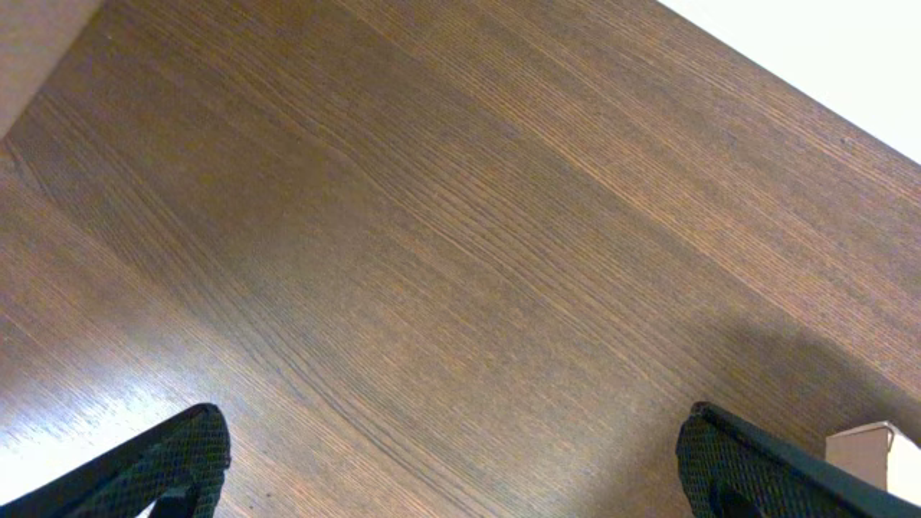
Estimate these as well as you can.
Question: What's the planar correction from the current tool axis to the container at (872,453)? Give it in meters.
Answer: The sideways and vertical offset from the gripper's axis to the container at (872,453) is 0.280 m to the right and 0.185 m down.

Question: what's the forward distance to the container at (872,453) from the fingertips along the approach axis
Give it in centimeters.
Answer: Looks like 15.6 cm.

